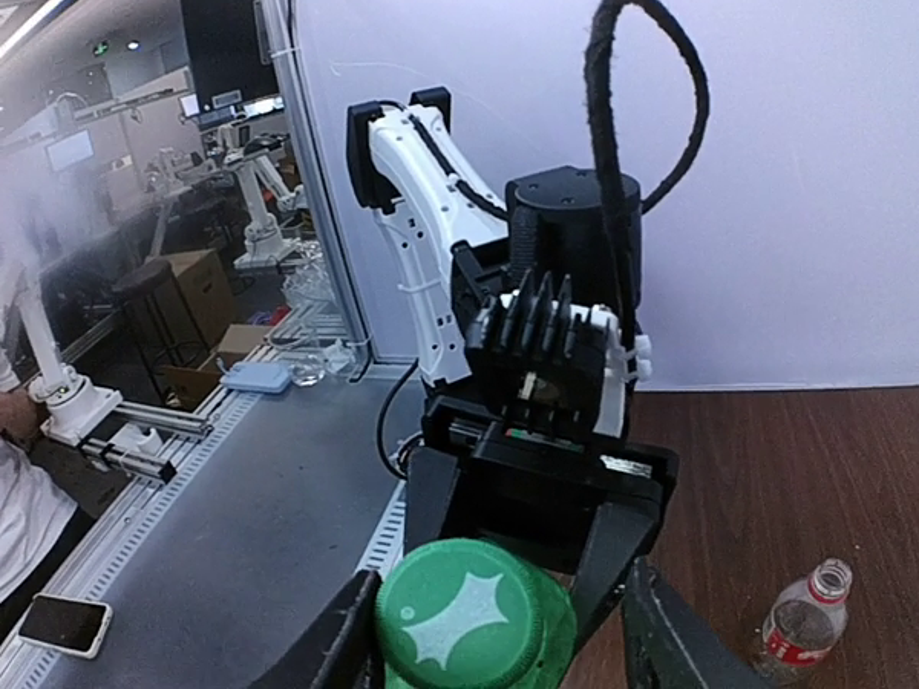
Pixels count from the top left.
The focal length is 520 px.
Question: Held up as a printed transparency and seen from its reverse side, which side of the cap near column 477, row 620 would the red label near column 791, row 651 be on, left or right?
(A) right
(B) left
Answer: (B)

Question: In a mirrored, selfie-style preview of this shot, which way from the cap near column 477, row 620 is the red label near column 791, row 651: left or right?
(A) right
(B) left
Answer: (B)

Question: To focus on the cap near column 477, row 620 instead of the red label near column 791, row 651, should a photographer set the lens nearer or farther?
(A) farther
(B) nearer
Answer: (B)

